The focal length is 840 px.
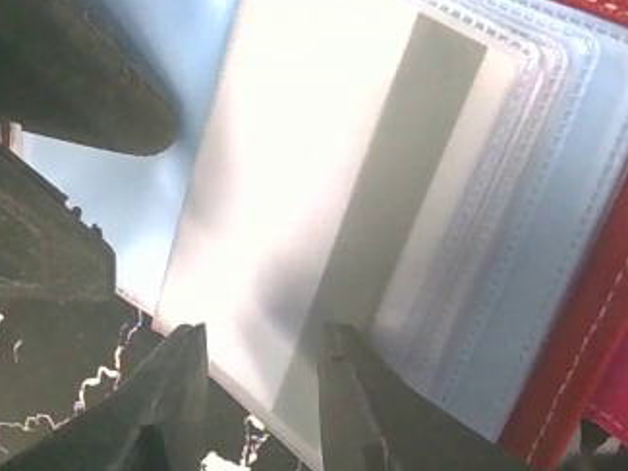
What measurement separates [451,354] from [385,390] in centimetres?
3.6

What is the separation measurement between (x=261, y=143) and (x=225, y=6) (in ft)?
0.087

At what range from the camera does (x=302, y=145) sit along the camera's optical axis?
0.149 m

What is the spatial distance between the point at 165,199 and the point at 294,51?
0.156ft

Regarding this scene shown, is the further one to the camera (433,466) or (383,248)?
(383,248)

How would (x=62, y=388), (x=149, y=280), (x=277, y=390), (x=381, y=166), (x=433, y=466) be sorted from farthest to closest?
(x=62, y=388)
(x=149, y=280)
(x=277, y=390)
(x=381, y=166)
(x=433, y=466)

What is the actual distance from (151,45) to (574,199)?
0.301ft

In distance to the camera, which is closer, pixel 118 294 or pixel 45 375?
pixel 118 294

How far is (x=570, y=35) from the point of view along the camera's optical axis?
118mm

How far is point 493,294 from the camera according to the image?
13.3 centimetres

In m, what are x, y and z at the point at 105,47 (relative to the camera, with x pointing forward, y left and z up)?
(0.163, 0.041, 0.037)

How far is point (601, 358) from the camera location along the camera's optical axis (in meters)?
0.127

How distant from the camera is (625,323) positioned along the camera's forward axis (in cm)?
12.5

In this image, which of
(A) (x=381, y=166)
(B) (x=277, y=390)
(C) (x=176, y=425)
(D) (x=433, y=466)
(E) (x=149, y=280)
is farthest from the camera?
(E) (x=149, y=280)

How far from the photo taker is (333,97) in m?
0.143

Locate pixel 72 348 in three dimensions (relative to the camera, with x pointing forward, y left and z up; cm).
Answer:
(23.2, 6.8, -3.2)

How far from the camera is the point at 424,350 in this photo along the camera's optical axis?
0.142 metres

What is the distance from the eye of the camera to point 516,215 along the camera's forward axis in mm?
127

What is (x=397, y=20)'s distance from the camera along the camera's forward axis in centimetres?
13.3

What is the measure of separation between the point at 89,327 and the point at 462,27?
13.9 centimetres

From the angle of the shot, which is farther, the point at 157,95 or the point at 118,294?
the point at 118,294

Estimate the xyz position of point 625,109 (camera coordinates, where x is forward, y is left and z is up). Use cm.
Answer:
(11.6, -4.2, 1.7)

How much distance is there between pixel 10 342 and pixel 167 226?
0.341 ft
